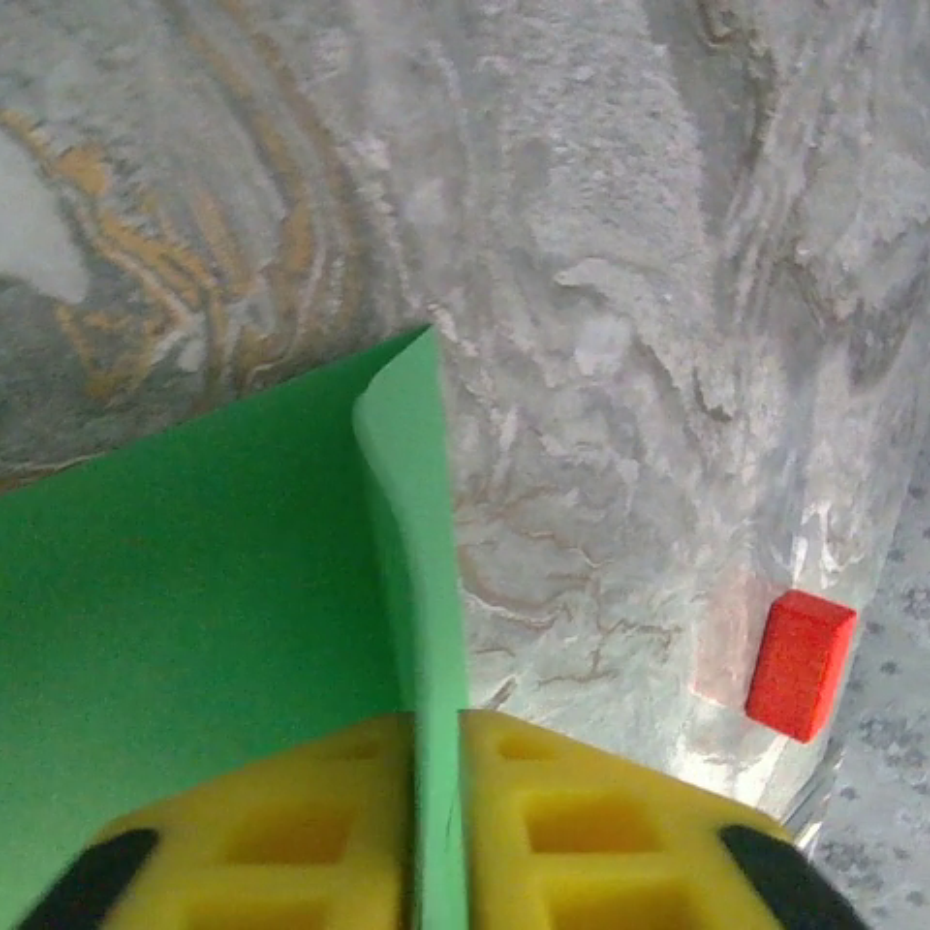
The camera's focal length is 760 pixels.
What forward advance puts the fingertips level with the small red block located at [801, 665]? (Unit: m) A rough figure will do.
0.20 m from the fingertips.

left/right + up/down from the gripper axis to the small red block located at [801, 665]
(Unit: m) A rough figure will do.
It's 0.17 m to the right and 0.16 m down.

